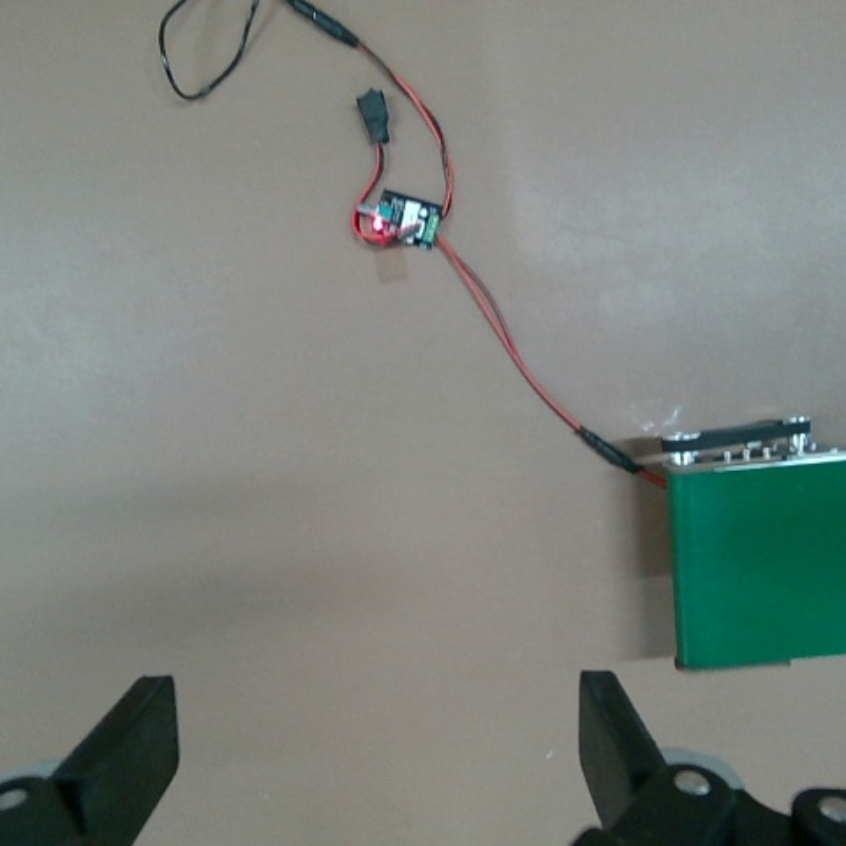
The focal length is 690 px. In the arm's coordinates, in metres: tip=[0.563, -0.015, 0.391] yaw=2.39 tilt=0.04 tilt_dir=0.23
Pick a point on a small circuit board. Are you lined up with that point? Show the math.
Small circuit board: at (406, 215)
Spot straight below the gripper: (423, 448)
Gap right in the image ≈ -0.011 m
Gap up in the image ≈ 0.184 m
Image right, in the arm's axes = (cos(yaw), sin(yaw)) = (cos(2.39), sin(2.39)) = (-0.731, 0.683)
Image up, in the arm's axes = (-sin(yaw), cos(yaw)) = (-0.683, -0.731)
Move = gap right × image right + gap up × image up = -0.011 × (-0.731, 0.683) + 0.184 × (-0.683, -0.731) = (-0.118, -0.142) m
New position = tip + move = (0.563, -0.015) + (-0.118, -0.142) = (0.445, -0.157) m
Distance to move = √((-0.118)² + (-0.142)²) = 0.185 m
Lined up (within 0.02 m)? 0.185 ≥ 0.02, so no
